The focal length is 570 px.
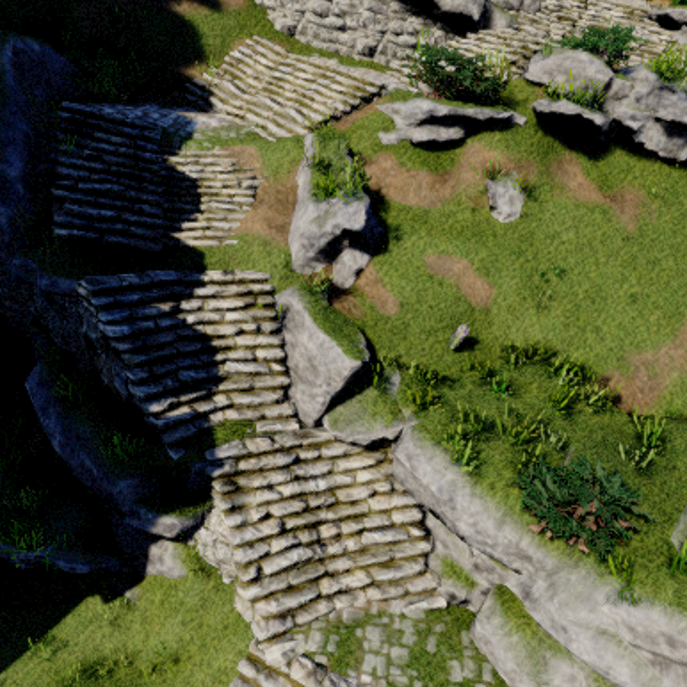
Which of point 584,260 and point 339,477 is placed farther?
point 584,260

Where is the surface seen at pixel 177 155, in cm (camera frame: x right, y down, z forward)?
(-420, -468, 1534)

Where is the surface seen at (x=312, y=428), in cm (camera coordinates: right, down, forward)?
(-65, 186, 1214)

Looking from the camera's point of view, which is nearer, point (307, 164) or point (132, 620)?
point (132, 620)

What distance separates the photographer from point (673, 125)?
15.3m

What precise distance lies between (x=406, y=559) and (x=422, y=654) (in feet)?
5.93

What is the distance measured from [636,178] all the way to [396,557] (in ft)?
40.5

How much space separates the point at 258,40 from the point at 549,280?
12231 millimetres

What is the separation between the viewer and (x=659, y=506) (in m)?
9.66

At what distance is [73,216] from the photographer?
44.0ft

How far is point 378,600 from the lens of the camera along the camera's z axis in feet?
34.0

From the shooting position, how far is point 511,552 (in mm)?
9492

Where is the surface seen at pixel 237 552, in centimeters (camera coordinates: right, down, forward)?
(-190, 380, 1004)

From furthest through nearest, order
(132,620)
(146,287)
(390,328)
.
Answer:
1. (390,328)
2. (146,287)
3. (132,620)

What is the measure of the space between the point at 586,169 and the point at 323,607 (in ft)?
43.4

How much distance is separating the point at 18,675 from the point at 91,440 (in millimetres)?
4560

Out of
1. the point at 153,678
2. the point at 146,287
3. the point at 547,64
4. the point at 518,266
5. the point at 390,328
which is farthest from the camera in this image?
the point at 547,64

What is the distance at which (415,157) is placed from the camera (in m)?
15.6

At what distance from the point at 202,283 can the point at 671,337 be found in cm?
1139

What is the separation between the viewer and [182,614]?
10.2 m

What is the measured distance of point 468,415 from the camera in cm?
1154

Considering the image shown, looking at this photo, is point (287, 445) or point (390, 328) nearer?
point (287, 445)

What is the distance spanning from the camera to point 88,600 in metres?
11.2
